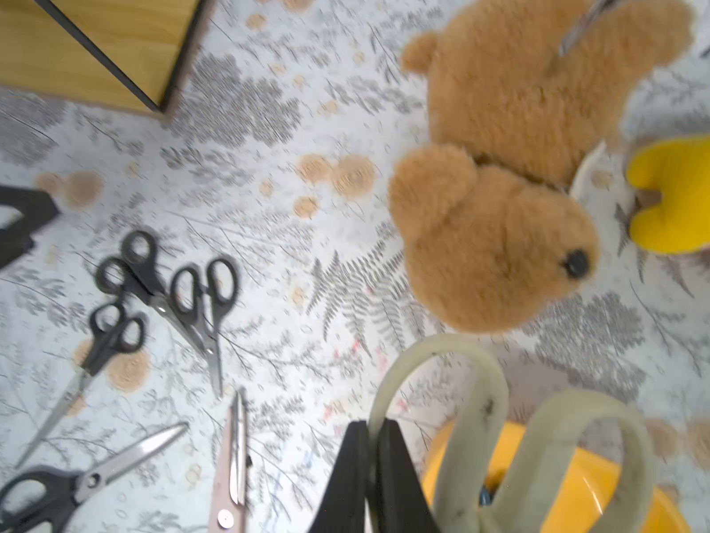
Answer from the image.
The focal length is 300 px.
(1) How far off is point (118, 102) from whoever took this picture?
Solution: around 335 millimeters
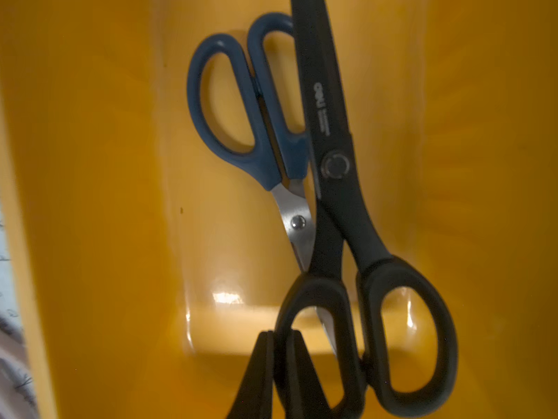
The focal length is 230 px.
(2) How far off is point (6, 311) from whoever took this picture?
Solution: around 137 millimeters
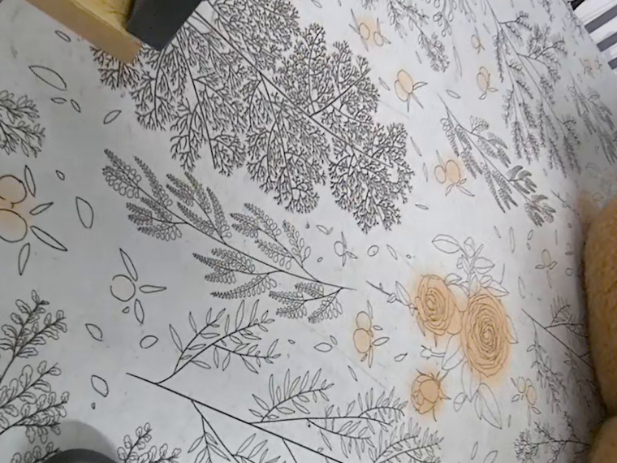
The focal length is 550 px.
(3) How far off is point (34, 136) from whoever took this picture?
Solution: around 157 millimeters
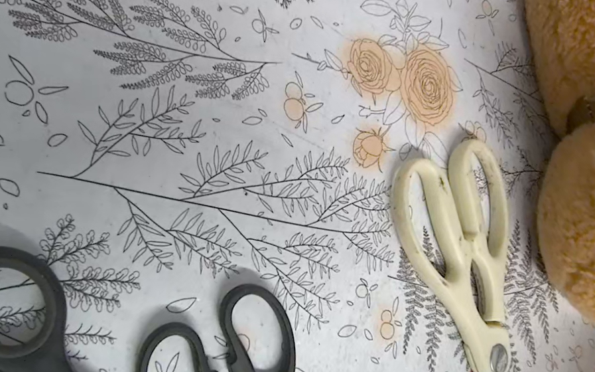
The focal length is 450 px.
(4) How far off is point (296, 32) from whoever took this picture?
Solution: around 209 millimeters
